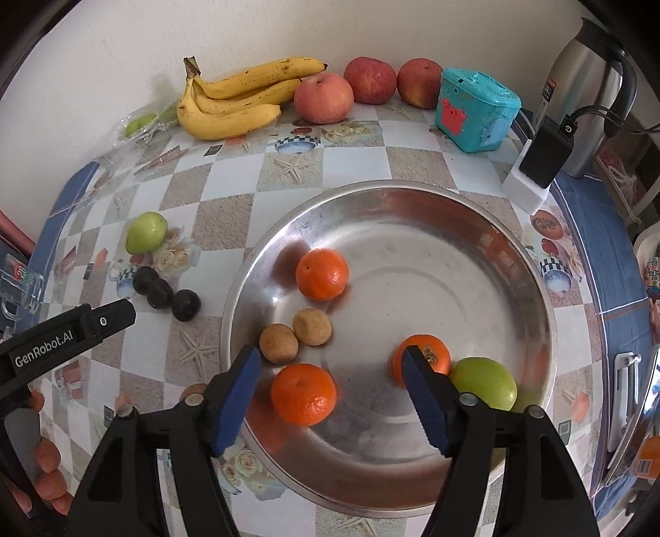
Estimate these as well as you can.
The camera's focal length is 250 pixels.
| the spot at 246,317 camera distance (cm) | 16.5 |
| sensor-to-spot at 417,420 distance (cm) | 15.0 |
| direct distance the spot at 178,260–the spot at 136,340 (cm) | 9.1 |
| estimated depth of the spot at 357,250 (cm) | 19.9 |
| farther target (the spot at 136,340, the spot at 232,359) | spot at 136,340 |
